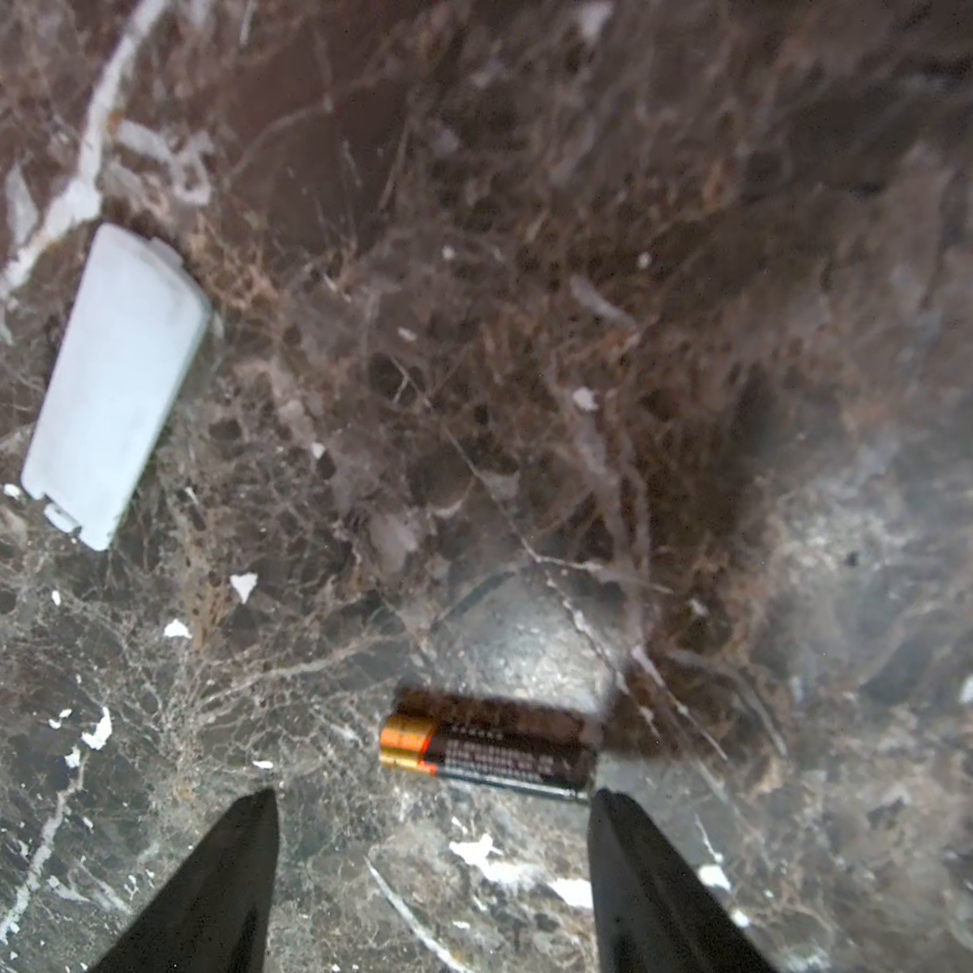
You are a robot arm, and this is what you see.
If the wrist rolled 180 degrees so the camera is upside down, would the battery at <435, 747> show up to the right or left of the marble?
right
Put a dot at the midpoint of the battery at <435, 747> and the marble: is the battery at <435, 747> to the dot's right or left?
left
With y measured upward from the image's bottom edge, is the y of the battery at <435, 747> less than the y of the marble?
yes
